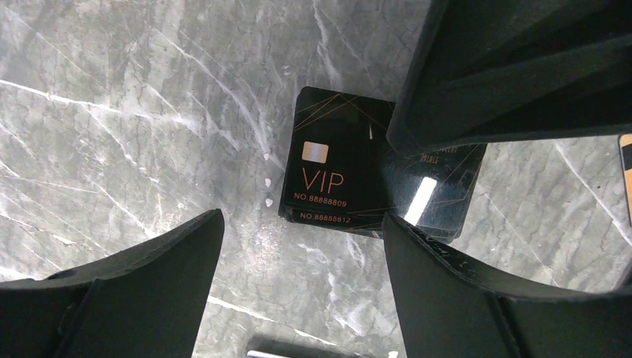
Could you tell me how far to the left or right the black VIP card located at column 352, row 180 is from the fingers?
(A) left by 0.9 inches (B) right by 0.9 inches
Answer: (B)
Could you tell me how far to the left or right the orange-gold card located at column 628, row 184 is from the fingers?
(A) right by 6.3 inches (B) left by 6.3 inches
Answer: (A)
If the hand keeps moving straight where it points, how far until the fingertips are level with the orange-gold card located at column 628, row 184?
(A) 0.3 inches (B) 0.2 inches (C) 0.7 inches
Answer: (C)
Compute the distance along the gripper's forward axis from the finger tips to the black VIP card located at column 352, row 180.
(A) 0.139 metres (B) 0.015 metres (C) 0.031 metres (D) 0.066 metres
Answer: (B)
